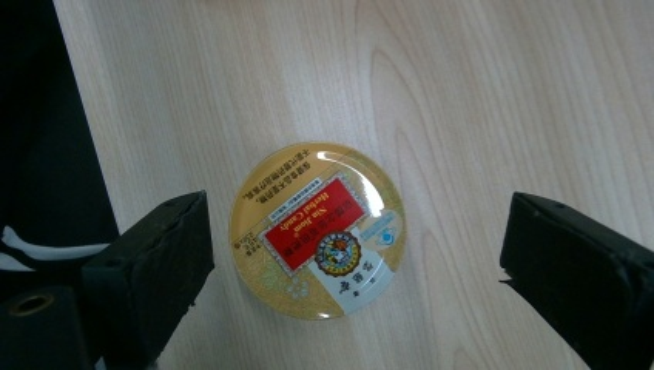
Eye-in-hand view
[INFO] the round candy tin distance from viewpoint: 0.129 m
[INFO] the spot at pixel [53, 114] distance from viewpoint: 0.212 m
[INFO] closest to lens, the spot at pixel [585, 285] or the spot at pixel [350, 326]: the spot at pixel [585, 285]
